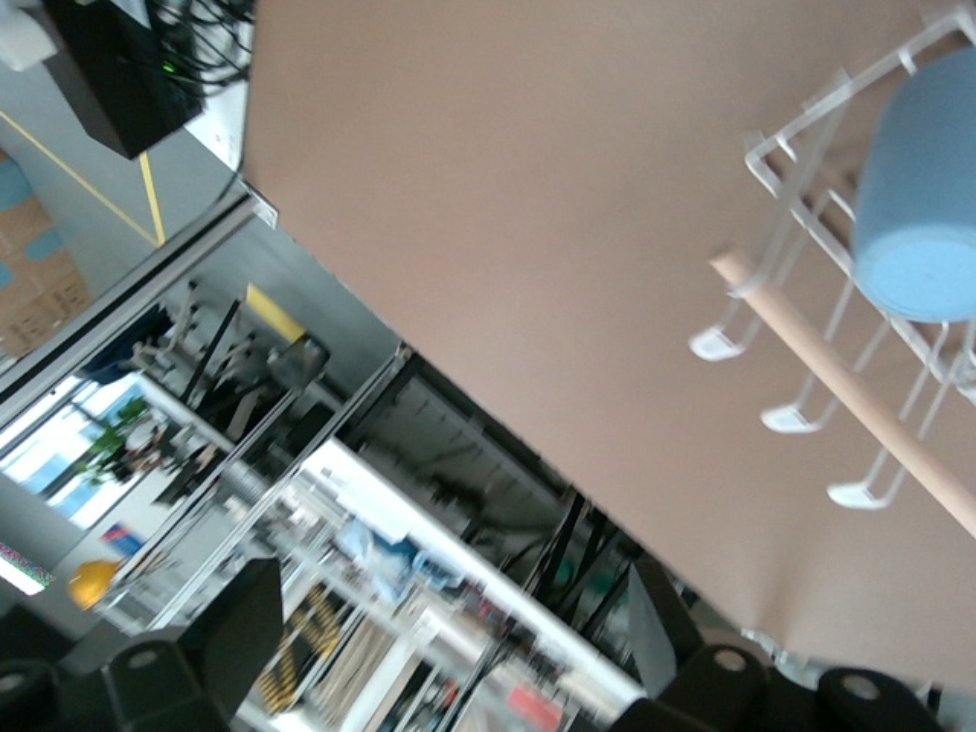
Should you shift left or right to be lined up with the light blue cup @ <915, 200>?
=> I'm going with right.
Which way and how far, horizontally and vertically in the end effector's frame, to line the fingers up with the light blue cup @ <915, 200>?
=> Shift 172 mm right and 122 mm up.
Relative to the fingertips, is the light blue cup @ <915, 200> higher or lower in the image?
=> In the image, the light blue cup @ <915, 200> appears higher than the fingertips.
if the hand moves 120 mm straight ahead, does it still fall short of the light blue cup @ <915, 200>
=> no
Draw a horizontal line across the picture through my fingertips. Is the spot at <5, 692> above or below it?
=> In the picture, the spot at <5, 692> is below the fingertips.
